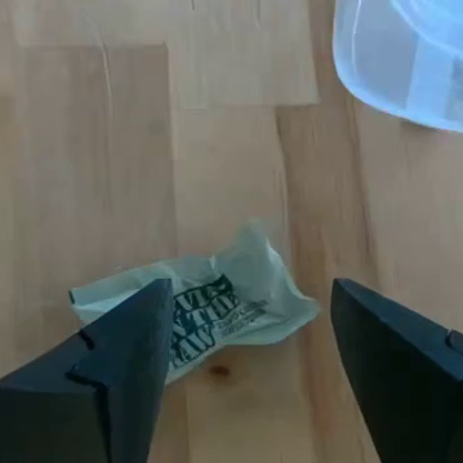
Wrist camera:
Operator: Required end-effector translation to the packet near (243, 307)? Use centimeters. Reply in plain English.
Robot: 0.5 centimeters left, 0.4 centimeters down and 0.3 centimeters forward to reach the packet near (243, 307).
